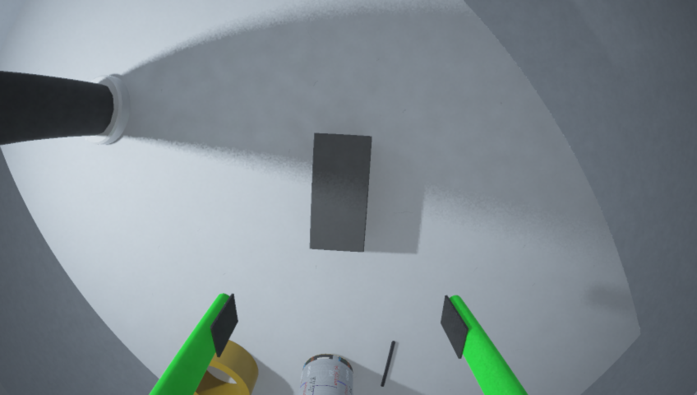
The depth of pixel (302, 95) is 30.5cm.
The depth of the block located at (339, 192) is 27.7cm.
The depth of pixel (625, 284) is 34.6cm.
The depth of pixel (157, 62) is 29.6cm.
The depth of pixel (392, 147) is 31.4cm.
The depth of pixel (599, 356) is 37.2cm.
